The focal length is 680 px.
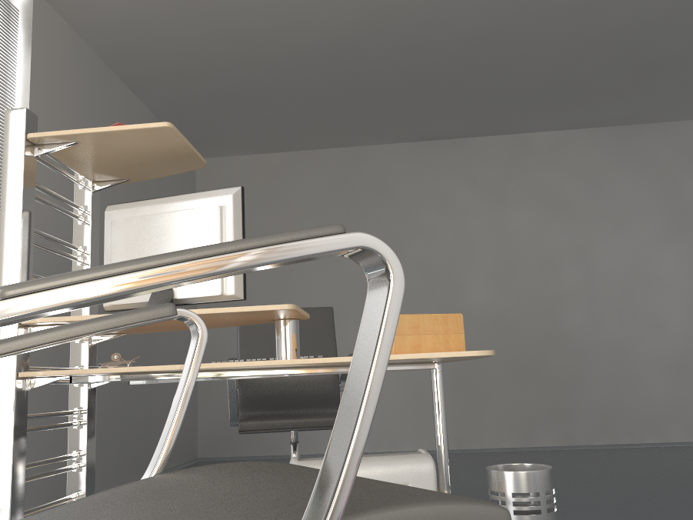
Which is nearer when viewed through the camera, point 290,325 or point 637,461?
point 290,325

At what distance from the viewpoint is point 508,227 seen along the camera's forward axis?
6552 mm

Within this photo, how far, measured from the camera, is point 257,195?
683 cm

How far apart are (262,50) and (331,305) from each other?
2.65 meters

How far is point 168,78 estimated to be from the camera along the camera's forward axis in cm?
514

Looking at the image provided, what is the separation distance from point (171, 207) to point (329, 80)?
3332 mm

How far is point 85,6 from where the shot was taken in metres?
4.13

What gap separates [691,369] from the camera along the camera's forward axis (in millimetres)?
6184

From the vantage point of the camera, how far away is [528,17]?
454 centimetres

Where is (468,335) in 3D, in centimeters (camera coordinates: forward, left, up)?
(641, -114, -70)

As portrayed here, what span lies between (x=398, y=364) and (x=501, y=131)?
4848 millimetres

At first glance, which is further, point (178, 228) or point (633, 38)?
point (633, 38)

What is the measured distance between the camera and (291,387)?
323cm

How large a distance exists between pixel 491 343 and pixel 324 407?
3437mm

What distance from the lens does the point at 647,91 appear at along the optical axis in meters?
5.86

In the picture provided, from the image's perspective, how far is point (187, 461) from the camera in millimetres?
6104

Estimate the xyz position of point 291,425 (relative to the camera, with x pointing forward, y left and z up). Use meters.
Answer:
(2.73, 0.22, -0.66)

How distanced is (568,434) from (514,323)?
1.08 m

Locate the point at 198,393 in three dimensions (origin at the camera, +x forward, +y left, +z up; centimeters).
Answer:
(653, 142, -128)

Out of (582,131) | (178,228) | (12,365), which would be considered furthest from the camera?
(582,131)

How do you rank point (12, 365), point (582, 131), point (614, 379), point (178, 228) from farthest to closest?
point (582, 131), point (614, 379), point (178, 228), point (12, 365)

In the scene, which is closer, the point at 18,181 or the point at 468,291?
the point at 18,181

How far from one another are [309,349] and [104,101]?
265 cm
